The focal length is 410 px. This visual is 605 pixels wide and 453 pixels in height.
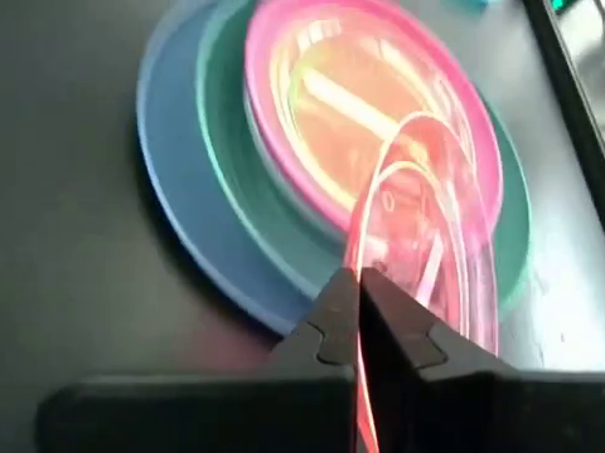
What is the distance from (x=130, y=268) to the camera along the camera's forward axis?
8.05 inches

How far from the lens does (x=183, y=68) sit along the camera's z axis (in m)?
0.236

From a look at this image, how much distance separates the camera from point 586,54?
10.103ft

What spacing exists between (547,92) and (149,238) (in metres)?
0.512

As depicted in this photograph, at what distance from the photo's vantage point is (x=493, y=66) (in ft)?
1.497

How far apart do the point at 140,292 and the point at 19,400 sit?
0.204ft

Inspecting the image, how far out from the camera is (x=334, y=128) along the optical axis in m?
0.247

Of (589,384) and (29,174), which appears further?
(29,174)

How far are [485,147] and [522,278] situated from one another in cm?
9.3

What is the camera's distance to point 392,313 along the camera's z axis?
0.077 m

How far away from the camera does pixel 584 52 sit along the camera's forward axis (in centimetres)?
308.9

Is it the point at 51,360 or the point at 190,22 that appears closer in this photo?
the point at 51,360

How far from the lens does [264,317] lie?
204 millimetres

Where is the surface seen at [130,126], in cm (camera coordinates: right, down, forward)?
(-9.6, -5.6, 23.2)

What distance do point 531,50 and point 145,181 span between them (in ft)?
1.744

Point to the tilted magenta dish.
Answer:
(420, 252)

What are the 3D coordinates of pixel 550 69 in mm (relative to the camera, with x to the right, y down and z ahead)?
(331, -210, 529)

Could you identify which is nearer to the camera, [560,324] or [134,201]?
[134,201]
